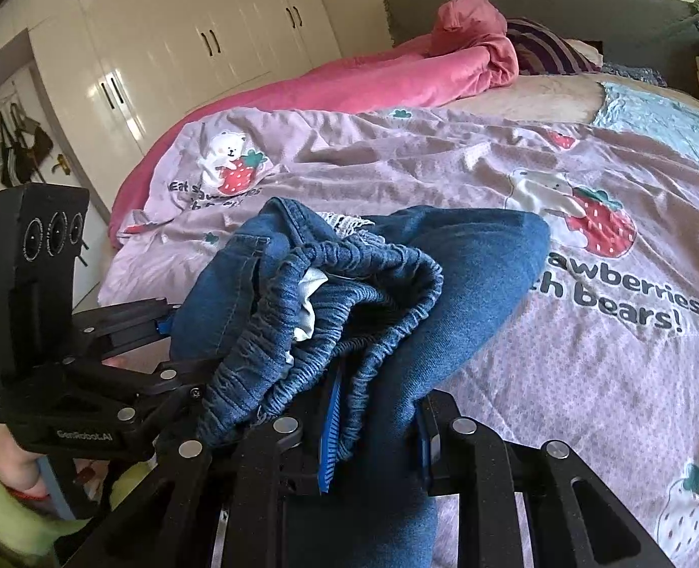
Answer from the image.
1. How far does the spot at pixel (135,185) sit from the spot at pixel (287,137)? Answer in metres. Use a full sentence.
The straight-line distance between the spot at pixel (287,137) and the spot at pixel (135,185) is 0.391m.
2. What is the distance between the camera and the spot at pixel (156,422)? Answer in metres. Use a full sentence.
The estimated depth of the spot at pixel (156,422) from the camera is 0.085m.
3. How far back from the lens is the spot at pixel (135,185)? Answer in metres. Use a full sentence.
The photo places the spot at pixel (135,185) at a depth of 0.577m.
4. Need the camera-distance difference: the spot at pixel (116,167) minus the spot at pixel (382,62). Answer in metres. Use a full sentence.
The spot at pixel (116,167) is farther from the camera than the spot at pixel (382,62) by 0.609m.
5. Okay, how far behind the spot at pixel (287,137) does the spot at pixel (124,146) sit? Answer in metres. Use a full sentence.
The depth gap between the spot at pixel (287,137) and the farther spot at pixel (124,146) is 0.976m.
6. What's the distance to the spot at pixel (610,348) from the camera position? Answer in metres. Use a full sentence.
The spot at pixel (610,348) lies at roughly 0.148m from the camera.
